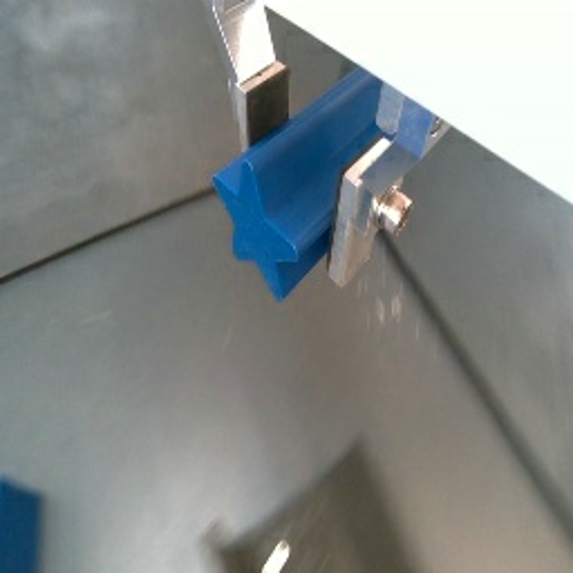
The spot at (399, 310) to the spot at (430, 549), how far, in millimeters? 148 millimeters.
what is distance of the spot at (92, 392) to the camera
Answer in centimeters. 29.0 centimeters.
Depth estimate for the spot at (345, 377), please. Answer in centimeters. 29.7 centimeters.
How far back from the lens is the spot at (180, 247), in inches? 14.0 inches.
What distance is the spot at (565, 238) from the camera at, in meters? 0.260 meters.
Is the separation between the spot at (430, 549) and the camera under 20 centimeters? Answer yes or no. No.
